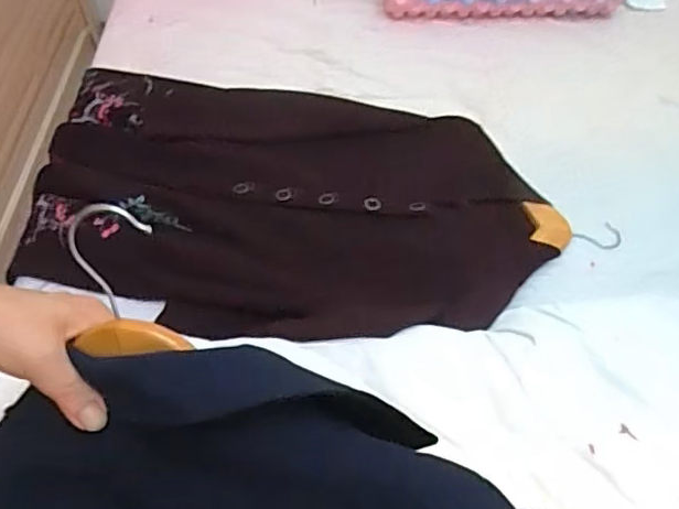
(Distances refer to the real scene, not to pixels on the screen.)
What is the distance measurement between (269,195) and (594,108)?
21.34 inches

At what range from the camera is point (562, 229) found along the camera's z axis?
87.4cm

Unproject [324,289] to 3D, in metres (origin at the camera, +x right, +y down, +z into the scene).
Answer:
(-0.020, 0.046, 0.823)

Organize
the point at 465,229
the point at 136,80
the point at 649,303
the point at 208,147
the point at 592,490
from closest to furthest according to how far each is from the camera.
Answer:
the point at 592,490
the point at 649,303
the point at 465,229
the point at 208,147
the point at 136,80

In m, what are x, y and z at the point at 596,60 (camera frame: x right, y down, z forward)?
(0.436, -0.330, 1.057)

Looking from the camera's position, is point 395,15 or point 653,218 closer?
point 653,218

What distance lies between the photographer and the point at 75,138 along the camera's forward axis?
3.257 ft

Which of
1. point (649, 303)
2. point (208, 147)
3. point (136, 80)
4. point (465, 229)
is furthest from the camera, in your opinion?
point (136, 80)

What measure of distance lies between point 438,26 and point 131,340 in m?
0.983

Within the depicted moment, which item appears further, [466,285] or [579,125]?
[579,125]

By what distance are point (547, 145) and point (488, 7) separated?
319 mm

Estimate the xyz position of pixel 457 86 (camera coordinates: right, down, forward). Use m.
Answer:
(0.206, -0.292, 1.080)

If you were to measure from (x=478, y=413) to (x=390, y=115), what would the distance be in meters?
0.564

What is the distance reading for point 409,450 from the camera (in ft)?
1.216

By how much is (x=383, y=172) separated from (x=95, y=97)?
51.2 cm

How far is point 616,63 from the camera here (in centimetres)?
105.1

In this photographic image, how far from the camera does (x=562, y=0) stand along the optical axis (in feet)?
3.698

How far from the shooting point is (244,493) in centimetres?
40.3

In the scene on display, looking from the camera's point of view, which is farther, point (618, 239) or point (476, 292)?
point (618, 239)

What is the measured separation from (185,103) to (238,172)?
0.200 meters

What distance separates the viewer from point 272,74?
110.3 centimetres

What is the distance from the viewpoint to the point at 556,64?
1067 mm

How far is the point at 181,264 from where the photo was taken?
2.717ft
